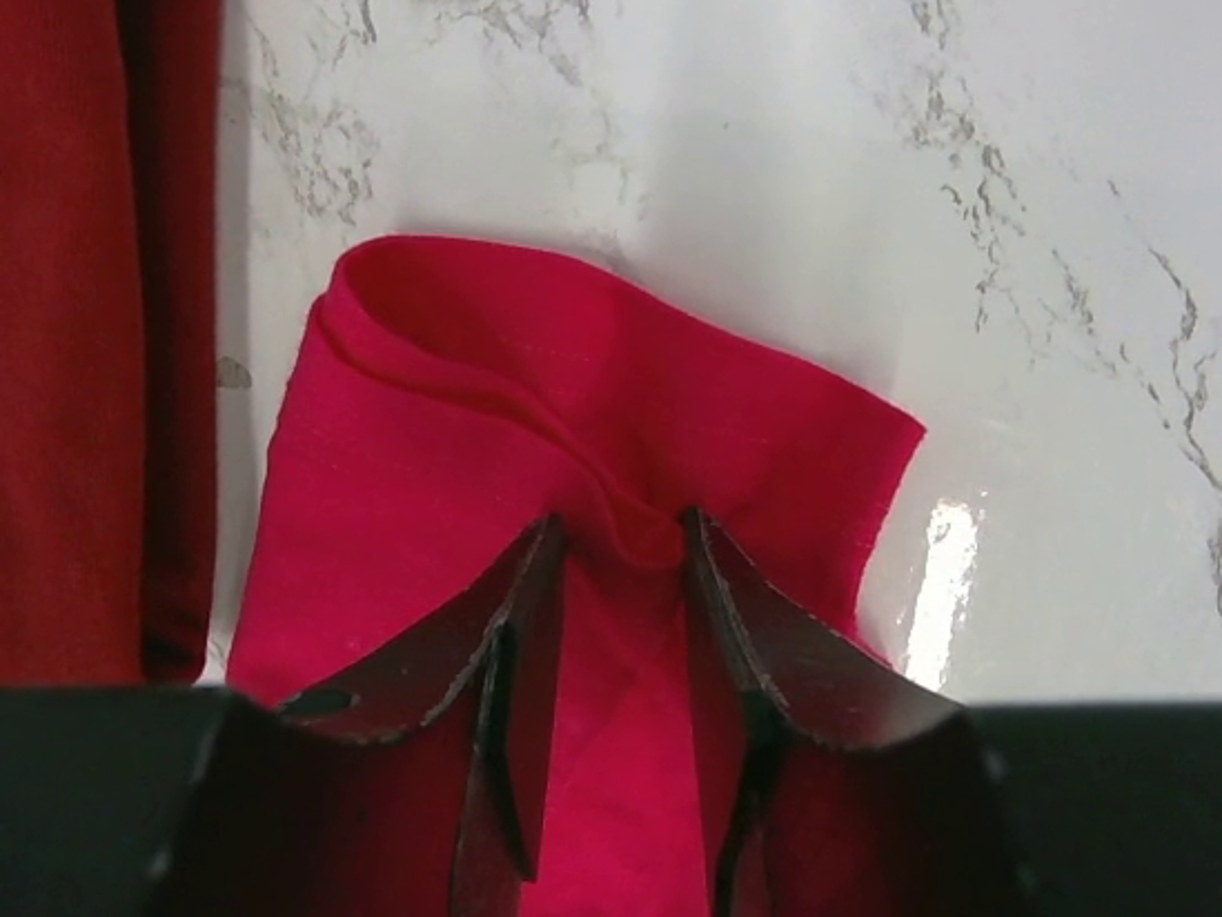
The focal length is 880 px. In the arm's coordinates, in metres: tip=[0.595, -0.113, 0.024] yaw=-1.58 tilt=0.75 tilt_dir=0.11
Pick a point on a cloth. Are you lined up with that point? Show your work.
Cloth: at (486, 386)
Where the gripper would land, going straight down: (620, 535)
Gap right in the picture ≈ -0.022 m
Gap up in the picture ≈ 0.026 m
Picture right, in the arm's axes = (cos(yaw), sin(yaw)) = (cos(-1.58), sin(-1.58)) = (-0.009, -1.000)
Picture up, in the arm's axes = (-sin(yaw), cos(yaw)) = (1.000, -0.009)
Move = gap right × picture right + gap up × picture up = -0.022 × (-0.009, -1.000) + 0.026 × (1.000, -0.009) = (0.026, 0.022) m
Target = tip + move = (0.595, -0.113) + (0.026, 0.022) = (0.621, -0.091) m
Length of the move = √(0.026² + 0.022²) = 0.034 m
Lined up (within 0.02 m)? 0.034 ≥ 0.02, so no
